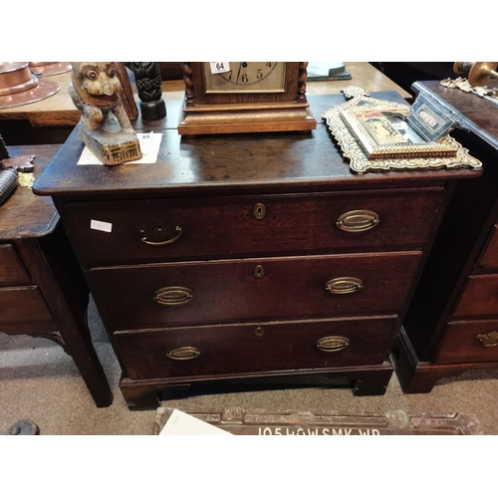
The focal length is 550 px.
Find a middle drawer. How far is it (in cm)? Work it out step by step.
Location: (255, 288)
Edge pixels: (100, 297), (413, 276)
Size in the image = sqrt((413 - 100)**2 + (297 - 276)**2) = 314 px
Actual size ~ 72.0 cm
Distance = focal length * actual size / size in the image = 550 * 72.0 / 314 = 126.1 cm
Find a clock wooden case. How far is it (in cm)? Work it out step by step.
Location: (245, 99)
Edge pixels: (183, 101), (306, 98)
Size in the image = sqrt((306 - 183)**2 + (101 - 98)**2) = 123 px
Actual size ~ 26.3 cm
Distance = focal length * actual size / size in the image = 550 * 26.3 / 123 = 117.6 cm
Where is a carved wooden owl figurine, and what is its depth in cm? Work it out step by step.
Location: (103, 113)
Edge pixels: (85, 62), (121, 162)
Size in the image = sqrt((121 - 85)**2 + (162 - 62)**2) = 106 px
Actual size ~ 21.5 cm
Distance = focal length * actual size / size in the image = 550 * 21.5 / 106 = 111.6 cm
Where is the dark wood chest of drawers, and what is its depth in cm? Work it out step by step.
Location: (247, 257)
Edge pixels: (74, 245), (423, 260)
Size in the image = sqrt((423 - 74)**2 + (260 - 245)**2) = 349 px
Actual size ~ 76.3 cm
Distance = focal length * actual size / size in the image = 550 * 76.3 / 349 = 120.2 cm
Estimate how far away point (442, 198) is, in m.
1.133
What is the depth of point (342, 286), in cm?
125.6
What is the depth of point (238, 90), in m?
1.160
